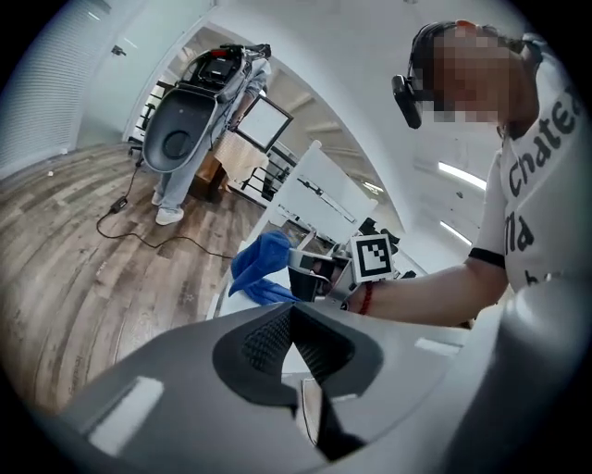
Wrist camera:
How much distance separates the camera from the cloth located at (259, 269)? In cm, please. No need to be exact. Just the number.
21
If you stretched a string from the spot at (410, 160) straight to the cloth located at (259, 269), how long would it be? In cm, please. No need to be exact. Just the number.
482
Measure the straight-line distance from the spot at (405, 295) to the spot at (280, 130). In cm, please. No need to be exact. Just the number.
153
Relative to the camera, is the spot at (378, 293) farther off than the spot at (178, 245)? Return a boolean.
false
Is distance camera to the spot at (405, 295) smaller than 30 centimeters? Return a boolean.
true
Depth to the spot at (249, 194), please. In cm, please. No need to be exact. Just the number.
231
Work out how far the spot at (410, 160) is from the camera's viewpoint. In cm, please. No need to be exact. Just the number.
295
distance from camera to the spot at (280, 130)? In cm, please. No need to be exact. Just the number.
118
